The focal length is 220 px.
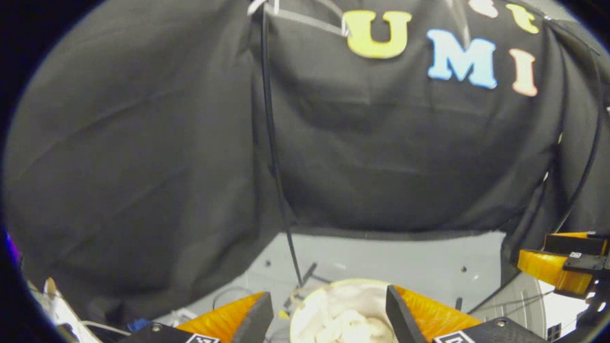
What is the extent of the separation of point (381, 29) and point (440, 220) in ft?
4.14

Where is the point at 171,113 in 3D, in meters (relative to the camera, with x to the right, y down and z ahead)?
(-0.580, -0.292, 0.796)

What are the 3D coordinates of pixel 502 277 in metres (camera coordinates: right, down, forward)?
(1.140, 0.681, 0.725)

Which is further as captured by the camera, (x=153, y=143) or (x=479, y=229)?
(x=479, y=229)

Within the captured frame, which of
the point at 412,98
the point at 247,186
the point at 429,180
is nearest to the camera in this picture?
the point at 412,98

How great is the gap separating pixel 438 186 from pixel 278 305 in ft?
3.83

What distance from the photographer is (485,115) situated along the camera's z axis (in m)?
0.76

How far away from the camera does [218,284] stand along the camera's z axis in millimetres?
1082

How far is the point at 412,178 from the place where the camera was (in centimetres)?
105.7

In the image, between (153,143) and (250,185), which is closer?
(153,143)

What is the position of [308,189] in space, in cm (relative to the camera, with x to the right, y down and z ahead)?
(1.8, 11.8, 130.0)

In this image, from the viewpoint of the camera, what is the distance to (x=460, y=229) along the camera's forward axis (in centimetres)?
110.0

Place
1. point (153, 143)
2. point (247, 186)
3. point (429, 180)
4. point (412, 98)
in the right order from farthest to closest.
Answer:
point (247, 186)
point (429, 180)
point (412, 98)
point (153, 143)

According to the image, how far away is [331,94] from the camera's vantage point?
101.3cm

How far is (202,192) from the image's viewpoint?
976mm

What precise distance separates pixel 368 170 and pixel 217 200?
0.80 m

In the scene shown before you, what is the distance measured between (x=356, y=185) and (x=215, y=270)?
982mm

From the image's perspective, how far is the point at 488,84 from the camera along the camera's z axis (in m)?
0.69

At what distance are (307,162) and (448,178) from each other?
0.78 m

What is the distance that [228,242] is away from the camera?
1.11 m

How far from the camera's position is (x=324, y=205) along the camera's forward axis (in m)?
1.32

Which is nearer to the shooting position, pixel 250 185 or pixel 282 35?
pixel 282 35

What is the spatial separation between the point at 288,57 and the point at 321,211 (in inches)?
40.73
